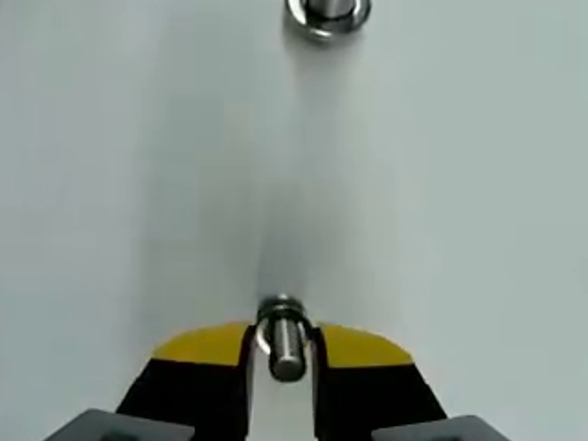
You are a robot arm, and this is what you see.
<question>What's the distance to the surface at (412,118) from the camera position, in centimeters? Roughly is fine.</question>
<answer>16 centimeters</answer>
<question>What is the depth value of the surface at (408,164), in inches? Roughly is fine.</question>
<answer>6 inches</answer>
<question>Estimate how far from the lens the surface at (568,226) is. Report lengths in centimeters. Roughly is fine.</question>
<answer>16 centimeters</answer>
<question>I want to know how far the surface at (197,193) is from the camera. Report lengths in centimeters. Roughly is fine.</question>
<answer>15 centimeters</answer>
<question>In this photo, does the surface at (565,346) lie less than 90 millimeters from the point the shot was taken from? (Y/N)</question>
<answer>N</answer>
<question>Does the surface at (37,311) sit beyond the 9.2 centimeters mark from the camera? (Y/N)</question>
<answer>Y</answer>
